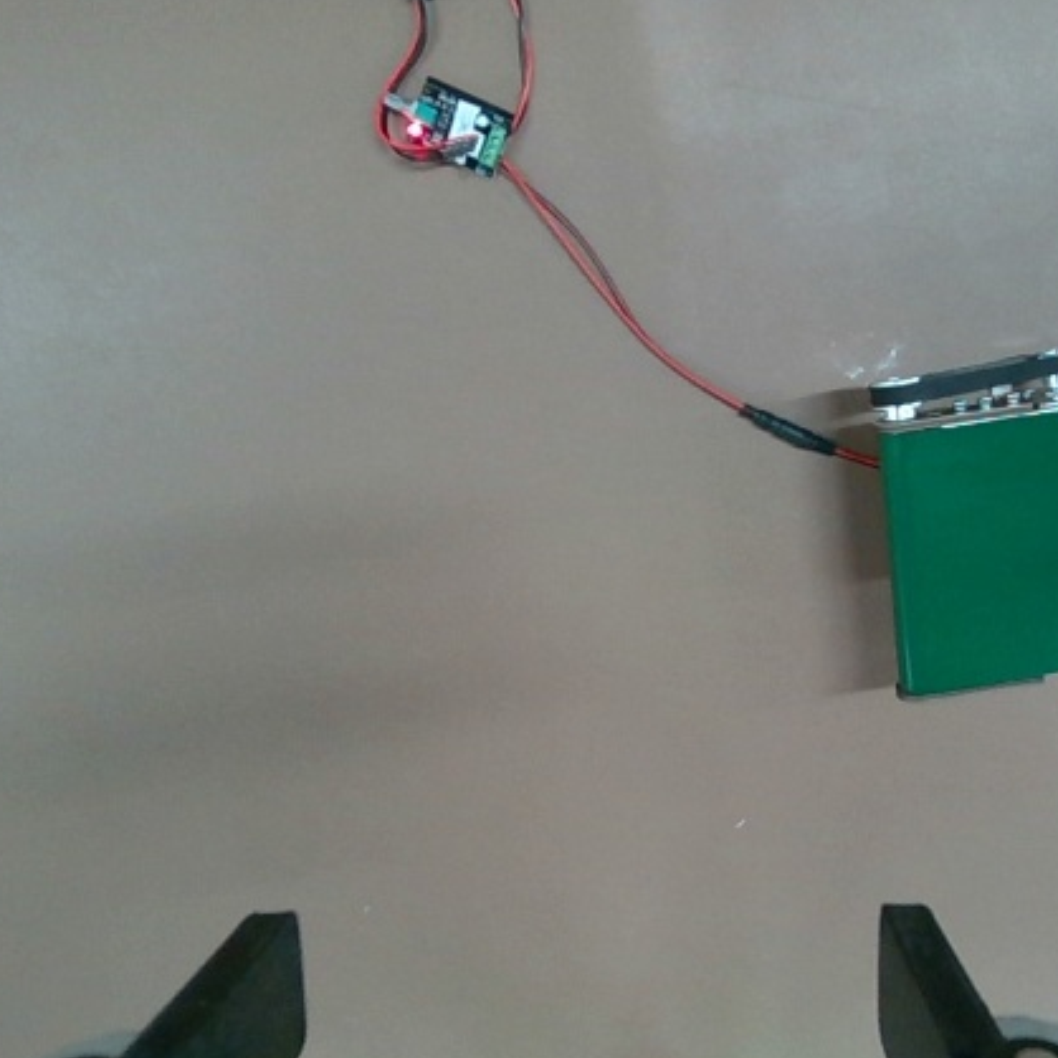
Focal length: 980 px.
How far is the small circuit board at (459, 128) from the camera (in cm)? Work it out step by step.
True size ≈ 5.2 cm
Endpoints: (412, 107), (504, 148)
Apparent size = sqrt((504 - 412)^2 + (148 - 107)^2) = 101 px
Depth = focal length * true size / apparent size = 980 * 5.2 / 101 = 50.5 cm
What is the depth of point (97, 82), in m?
0.506
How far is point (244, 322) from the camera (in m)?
0.542
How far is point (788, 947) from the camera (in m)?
0.668
